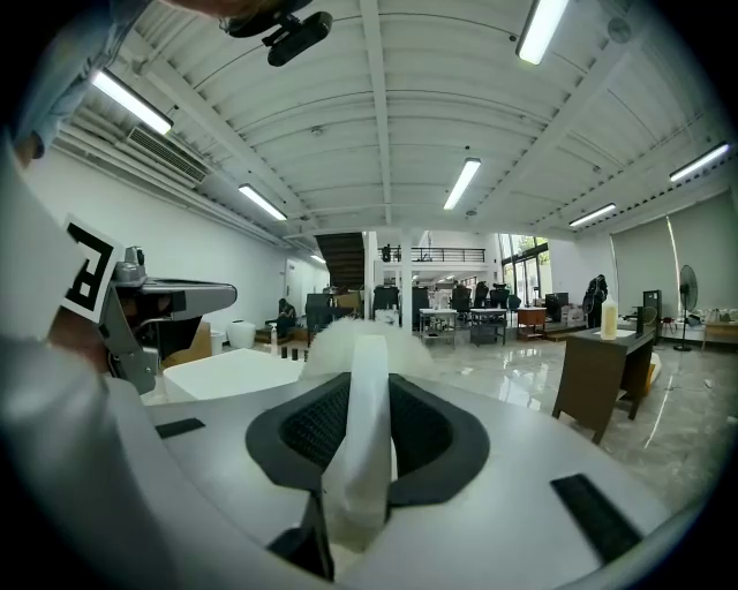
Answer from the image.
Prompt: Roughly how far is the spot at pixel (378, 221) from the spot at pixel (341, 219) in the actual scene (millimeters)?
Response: I get 860 mm.

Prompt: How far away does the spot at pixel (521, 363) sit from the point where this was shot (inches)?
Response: Roughly 85.1 in from the viewpoint.

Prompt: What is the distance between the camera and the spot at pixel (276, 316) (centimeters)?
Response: Roughly 470.4 cm.

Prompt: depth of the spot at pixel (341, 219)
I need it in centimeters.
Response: Somewhere near 388.4 cm.

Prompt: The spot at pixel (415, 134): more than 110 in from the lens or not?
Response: Nope

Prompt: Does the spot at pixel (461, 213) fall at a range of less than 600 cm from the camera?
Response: Yep

